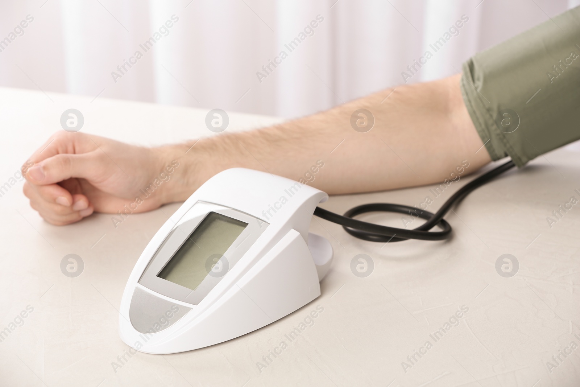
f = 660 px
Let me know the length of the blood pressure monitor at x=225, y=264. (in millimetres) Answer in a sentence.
Measured along its longest side, the blood pressure monitor at x=225, y=264 is about 147 mm.
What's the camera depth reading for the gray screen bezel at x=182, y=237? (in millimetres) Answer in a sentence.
The camera is separated from the gray screen bezel at x=182, y=237 by 413 mm.
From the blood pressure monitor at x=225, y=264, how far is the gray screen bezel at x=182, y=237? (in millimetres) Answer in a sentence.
Taking depth into account, the blood pressure monitor at x=225, y=264 and the gray screen bezel at x=182, y=237 are 42 mm apart.
